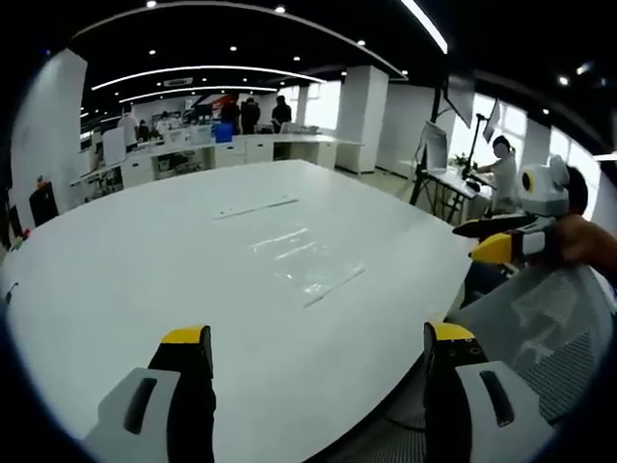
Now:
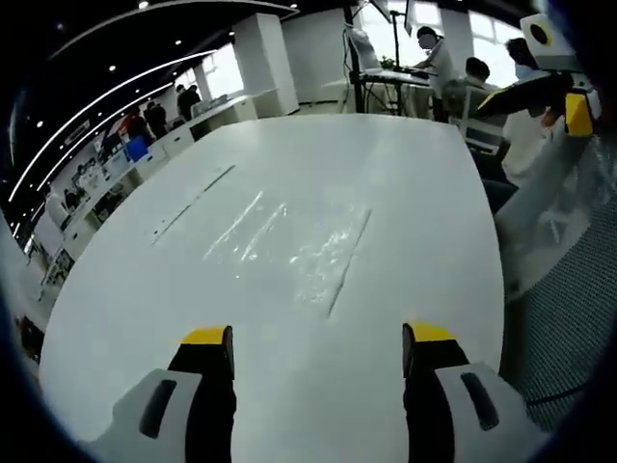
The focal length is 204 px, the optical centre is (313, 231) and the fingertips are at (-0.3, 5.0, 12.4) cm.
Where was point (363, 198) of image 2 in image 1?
[367, 263]
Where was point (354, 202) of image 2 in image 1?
[361, 262]
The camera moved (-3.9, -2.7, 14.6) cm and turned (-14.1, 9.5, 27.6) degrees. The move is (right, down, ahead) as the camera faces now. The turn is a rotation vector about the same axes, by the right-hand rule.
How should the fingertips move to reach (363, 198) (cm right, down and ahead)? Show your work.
Match in image 1: (367, 263)
Lens distortion: small
Without the rotation = (367, 263) rotated by (14.1, -9.5, -27.6) degrees = (330, 194)
Shift in x = 330 - 363 = -33 px
Pixels from centre = 330 - 313 = 17 px
Depth = (focal length · move right - pixels from centre · move ahead) / shift = (204 · (-3.9) - 17 · 14.6) / (-33) = (-795.6 - 248.2) / (-33) = -1043.8 / (-33) = 31.6 cm
Right of the camera ≈ 8.0 cm
Down from the camera ≈ -5.3 cm
Offset = (right, down, depth) - fingertips = (8.0, -5.3, 31.6) - (-0.3, 5.0, 12.4) = (8.3, -10.3, 19.2) cm
If I closed now, would that point be between the fingertips? no
